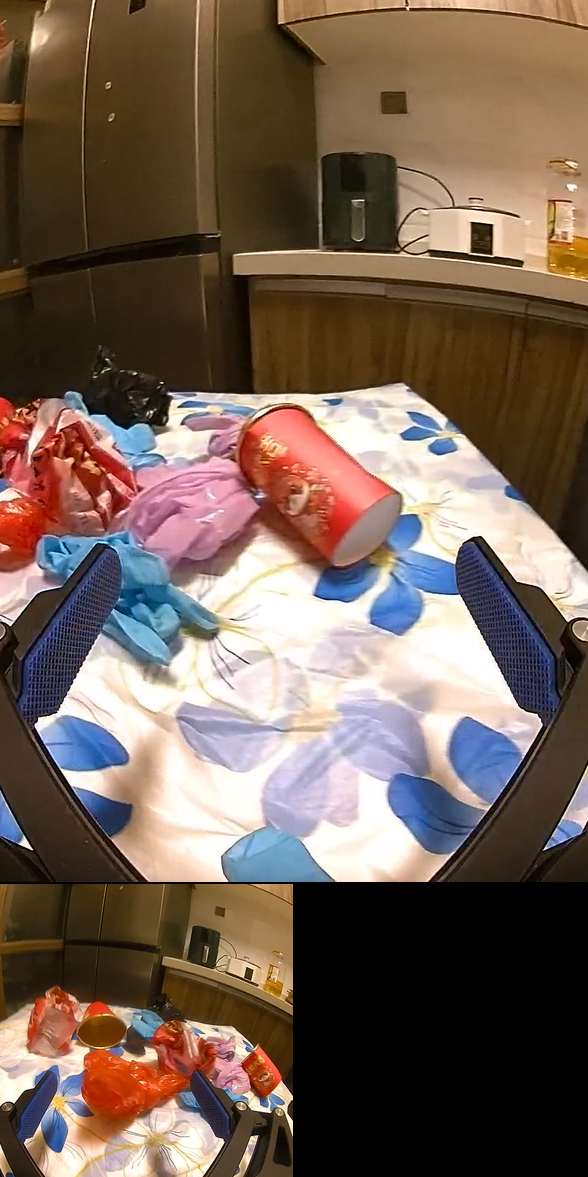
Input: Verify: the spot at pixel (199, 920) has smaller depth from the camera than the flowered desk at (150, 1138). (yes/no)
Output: no
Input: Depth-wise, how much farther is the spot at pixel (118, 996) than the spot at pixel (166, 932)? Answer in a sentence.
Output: Behind the spot at pixel (166, 932), at a greater camera distance, sits the spot at pixel (118, 996), by 14.5 centimetres.
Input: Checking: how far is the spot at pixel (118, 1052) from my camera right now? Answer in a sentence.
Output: In this image, the depth of the spot at pixel (118, 1052) is roughly 26.5 centimetres.
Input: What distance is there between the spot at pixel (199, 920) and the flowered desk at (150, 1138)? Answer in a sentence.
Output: The segment joining the spot at pixel (199, 920) and the flowered desk at (150, 1138) has a length of 150.2 centimetres.
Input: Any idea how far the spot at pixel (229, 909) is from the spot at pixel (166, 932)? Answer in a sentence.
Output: The spot at pixel (229, 909) and the spot at pixel (166, 932) sit about 81.1 centimetres from each other.
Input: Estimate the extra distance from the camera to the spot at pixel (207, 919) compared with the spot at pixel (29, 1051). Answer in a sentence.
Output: Taking the spot at pixel (29, 1051) as the reference, the spot at pixel (207, 919) is farther away by 87.1 centimetres.
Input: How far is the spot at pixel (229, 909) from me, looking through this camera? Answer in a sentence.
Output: From the look of it, the spot at pixel (229, 909) is 95.0 centimetres from the camera.
